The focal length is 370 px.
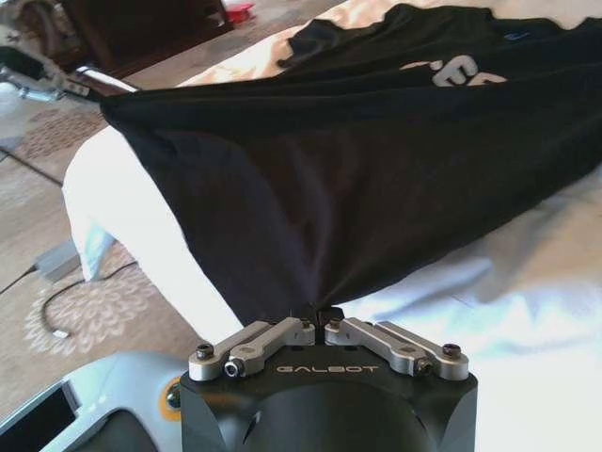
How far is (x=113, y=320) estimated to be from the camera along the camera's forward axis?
1093 mm

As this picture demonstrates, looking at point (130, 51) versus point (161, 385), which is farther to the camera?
point (130, 51)

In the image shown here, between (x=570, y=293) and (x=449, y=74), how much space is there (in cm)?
31.7

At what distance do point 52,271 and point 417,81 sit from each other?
4.413 feet

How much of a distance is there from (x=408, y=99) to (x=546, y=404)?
32.7cm

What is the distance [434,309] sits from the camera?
10.83 inches

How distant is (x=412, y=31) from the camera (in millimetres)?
604

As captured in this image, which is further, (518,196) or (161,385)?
(161,385)

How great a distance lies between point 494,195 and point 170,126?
37.6 cm

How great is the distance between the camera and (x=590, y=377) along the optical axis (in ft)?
0.705

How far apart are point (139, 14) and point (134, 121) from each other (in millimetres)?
2868

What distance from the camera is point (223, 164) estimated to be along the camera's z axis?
1.359 feet

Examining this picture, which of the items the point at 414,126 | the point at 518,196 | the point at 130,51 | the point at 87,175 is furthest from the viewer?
the point at 130,51

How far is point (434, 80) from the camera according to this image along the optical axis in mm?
452

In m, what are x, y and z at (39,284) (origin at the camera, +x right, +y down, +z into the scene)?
(-0.897, 0.192, 1.274)

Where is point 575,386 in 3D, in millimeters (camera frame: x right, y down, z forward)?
(166, 93, 217)

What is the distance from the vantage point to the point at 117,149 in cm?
57.4

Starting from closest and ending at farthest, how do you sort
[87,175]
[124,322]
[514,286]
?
[514,286] < [87,175] < [124,322]

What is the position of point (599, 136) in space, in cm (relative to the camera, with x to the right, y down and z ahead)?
(27.9, -8.6, 33.4)

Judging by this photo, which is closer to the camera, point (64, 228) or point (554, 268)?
point (554, 268)

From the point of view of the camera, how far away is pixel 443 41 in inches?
21.14

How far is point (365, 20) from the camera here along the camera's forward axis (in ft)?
2.418

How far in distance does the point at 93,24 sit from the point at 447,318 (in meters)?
3.157
